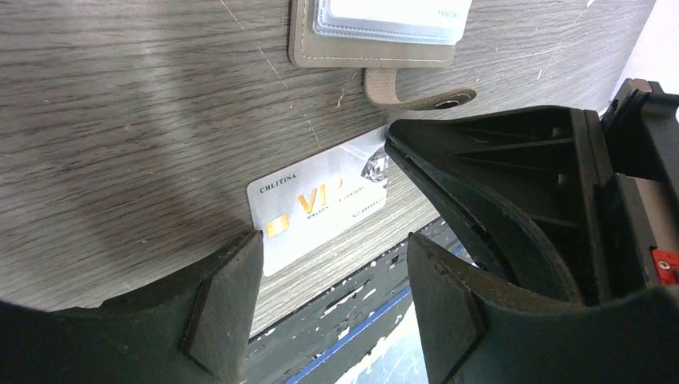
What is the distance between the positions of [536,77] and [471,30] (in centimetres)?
13.6

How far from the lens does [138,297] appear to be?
2.91 inches

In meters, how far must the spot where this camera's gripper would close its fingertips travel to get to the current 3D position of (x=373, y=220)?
0.066

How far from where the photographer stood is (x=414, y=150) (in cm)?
15.7

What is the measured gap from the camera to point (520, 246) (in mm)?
112

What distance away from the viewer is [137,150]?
0.334 ft

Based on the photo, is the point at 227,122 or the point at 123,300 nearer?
the point at 123,300

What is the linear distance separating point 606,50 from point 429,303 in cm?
46.8

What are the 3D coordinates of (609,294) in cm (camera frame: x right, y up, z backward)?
(6.9, -2.6, -8.7)

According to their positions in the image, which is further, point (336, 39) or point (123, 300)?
point (336, 39)

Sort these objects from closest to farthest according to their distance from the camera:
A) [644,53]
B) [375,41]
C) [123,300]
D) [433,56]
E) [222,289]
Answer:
[123,300] < [222,289] < [375,41] < [433,56] < [644,53]

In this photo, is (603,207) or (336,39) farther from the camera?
(336,39)

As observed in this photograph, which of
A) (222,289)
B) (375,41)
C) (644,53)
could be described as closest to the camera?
(222,289)

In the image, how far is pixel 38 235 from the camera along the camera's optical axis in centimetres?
9.4

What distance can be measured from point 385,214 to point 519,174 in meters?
0.092

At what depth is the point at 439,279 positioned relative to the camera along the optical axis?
0.317ft

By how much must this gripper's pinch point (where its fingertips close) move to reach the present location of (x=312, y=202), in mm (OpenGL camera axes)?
(-10, 14, -16)

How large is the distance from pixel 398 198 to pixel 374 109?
71 millimetres

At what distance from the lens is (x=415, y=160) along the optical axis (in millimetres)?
159

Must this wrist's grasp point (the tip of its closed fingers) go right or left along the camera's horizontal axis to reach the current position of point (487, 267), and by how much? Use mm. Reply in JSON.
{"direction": "right", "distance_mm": 60}

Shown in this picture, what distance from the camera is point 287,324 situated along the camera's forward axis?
19.6cm

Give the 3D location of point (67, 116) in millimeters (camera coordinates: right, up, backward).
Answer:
(-69, 20, -87)

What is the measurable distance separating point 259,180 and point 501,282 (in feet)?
0.306

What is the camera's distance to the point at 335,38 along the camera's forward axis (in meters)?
0.126

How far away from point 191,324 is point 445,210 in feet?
0.371

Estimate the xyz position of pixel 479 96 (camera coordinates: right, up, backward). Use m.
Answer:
(0.095, 0.067, -0.235)

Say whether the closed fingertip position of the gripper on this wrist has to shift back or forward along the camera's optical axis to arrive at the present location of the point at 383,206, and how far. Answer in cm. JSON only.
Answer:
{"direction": "forward", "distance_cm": 6.3}
